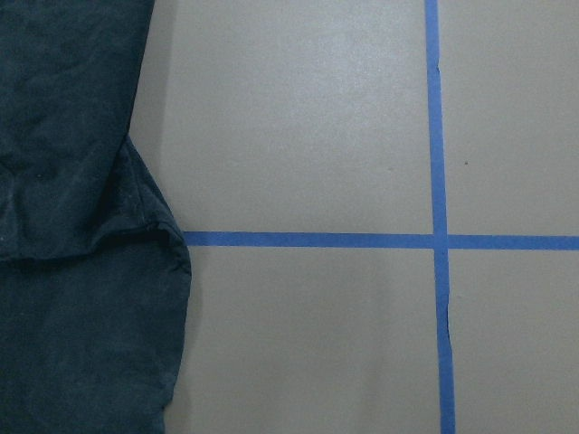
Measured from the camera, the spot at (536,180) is 0.300 m away.
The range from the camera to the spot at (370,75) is 0.310 m.
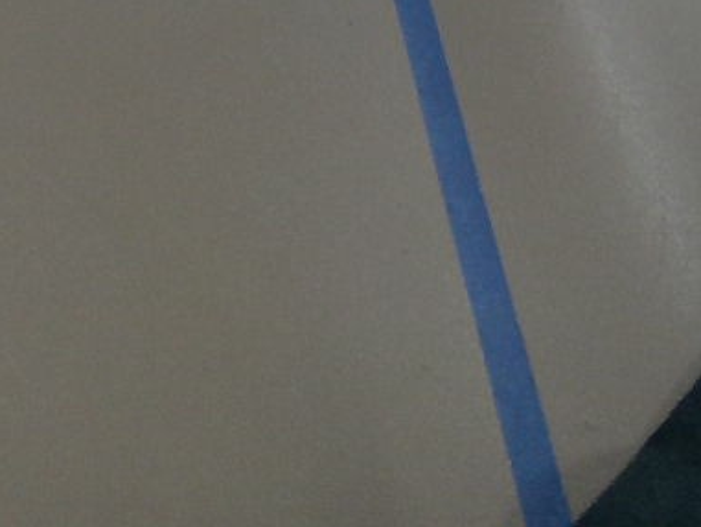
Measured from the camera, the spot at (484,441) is 0.186 m away.
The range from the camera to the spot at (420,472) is 0.181 m.
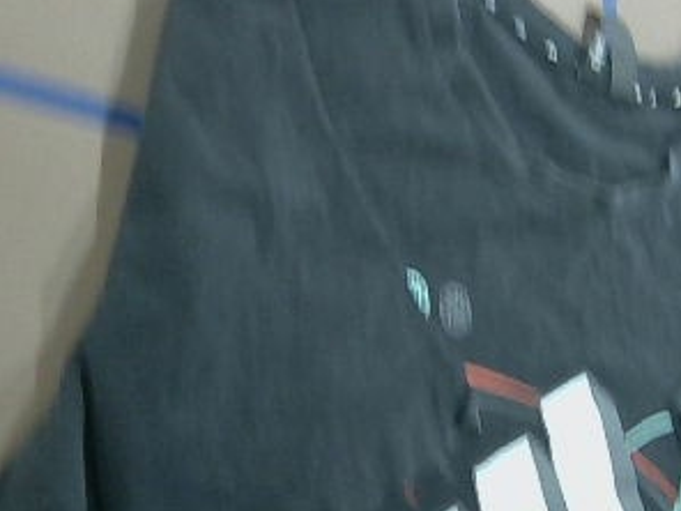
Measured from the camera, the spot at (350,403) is 0.418 m away.
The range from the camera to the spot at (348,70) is 0.454 m.
